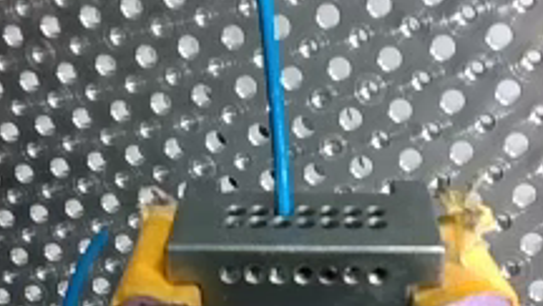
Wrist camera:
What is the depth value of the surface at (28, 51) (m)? 0.337
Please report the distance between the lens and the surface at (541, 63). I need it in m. 0.268
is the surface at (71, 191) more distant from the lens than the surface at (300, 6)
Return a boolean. True
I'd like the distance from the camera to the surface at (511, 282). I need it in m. 0.296
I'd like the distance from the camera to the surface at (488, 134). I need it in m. 0.281
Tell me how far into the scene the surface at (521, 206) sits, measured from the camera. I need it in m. 0.286
